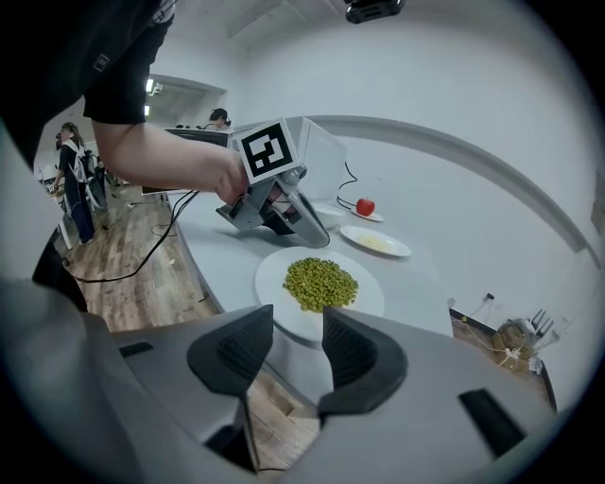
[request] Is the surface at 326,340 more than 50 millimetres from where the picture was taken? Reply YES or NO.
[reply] YES.
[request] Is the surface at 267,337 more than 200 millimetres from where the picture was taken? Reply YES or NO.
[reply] NO.
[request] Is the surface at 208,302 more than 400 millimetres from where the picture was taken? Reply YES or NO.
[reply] YES.
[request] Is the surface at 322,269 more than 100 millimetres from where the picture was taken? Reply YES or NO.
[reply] YES.
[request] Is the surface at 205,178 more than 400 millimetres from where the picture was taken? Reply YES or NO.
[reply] NO.
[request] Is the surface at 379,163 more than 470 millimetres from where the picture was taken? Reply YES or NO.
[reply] YES.
